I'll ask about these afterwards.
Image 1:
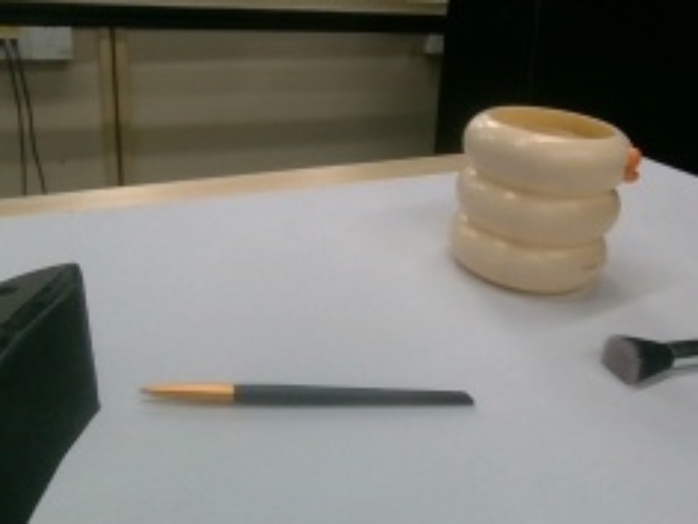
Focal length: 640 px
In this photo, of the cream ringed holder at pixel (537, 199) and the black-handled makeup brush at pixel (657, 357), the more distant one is the cream ringed holder.
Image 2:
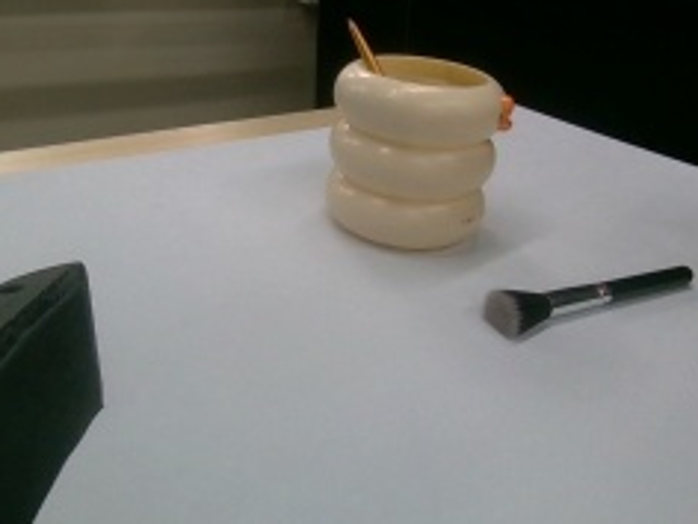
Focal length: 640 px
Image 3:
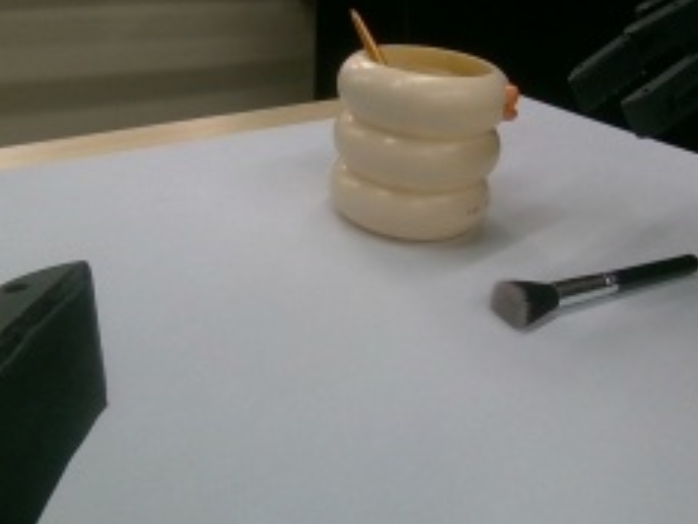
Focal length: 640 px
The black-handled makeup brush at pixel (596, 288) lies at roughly 341mm from the camera.
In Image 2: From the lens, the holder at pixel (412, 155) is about 359mm away.
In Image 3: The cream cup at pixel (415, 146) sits 357mm from the camera.
